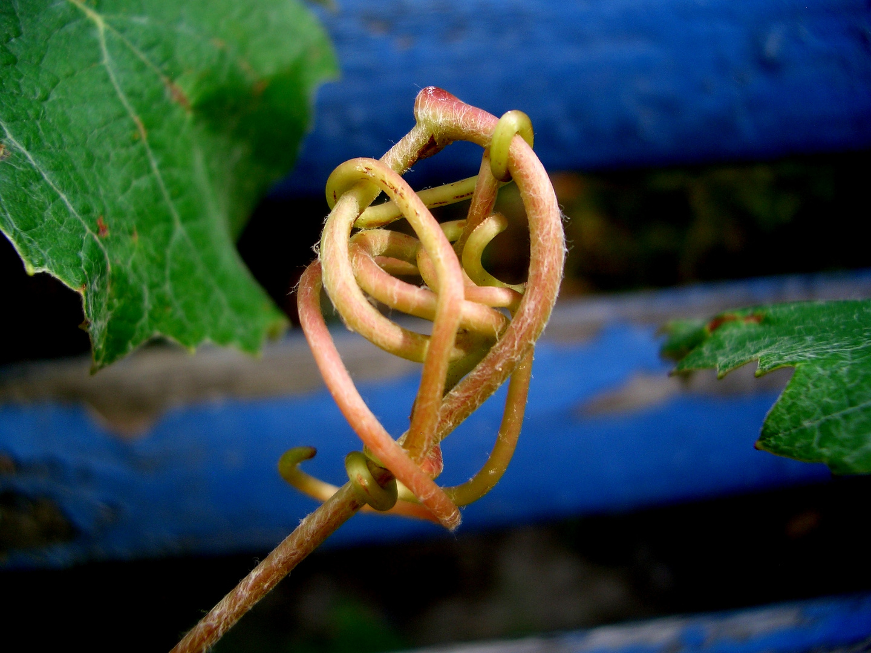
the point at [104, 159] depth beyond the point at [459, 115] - 30 millimetres
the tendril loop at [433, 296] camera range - 79 millimetres
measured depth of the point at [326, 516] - 85 millimetres
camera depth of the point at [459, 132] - 81 millimetres
